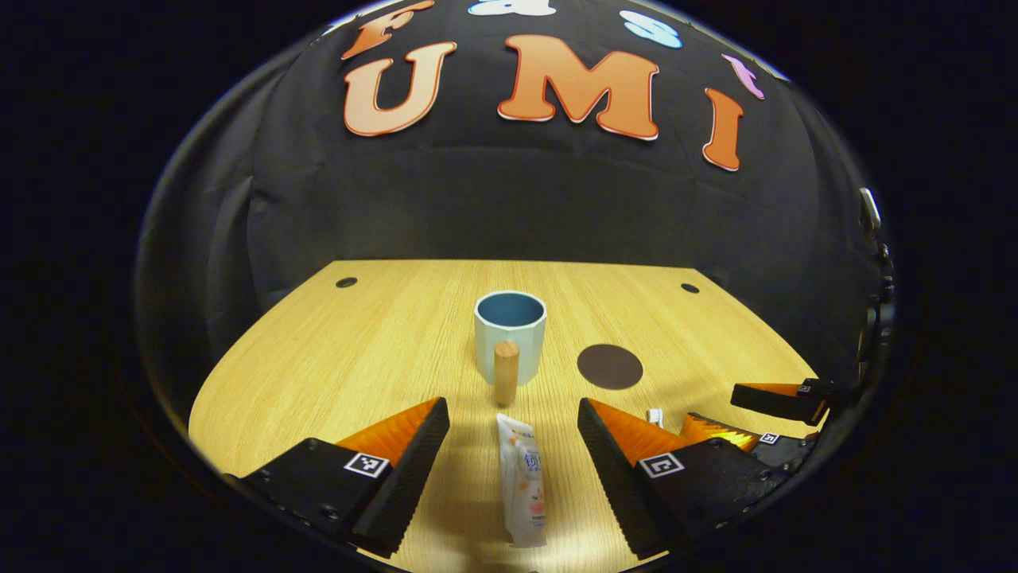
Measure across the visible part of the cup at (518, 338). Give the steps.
Actual size ≈ 7.3 cm
Endpoints: (475, 338), (543, 338)
Size in pixels = 543 - 475 = 68 px
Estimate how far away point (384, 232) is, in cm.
61.6
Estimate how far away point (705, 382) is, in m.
0.27
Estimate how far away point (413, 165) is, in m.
0.50
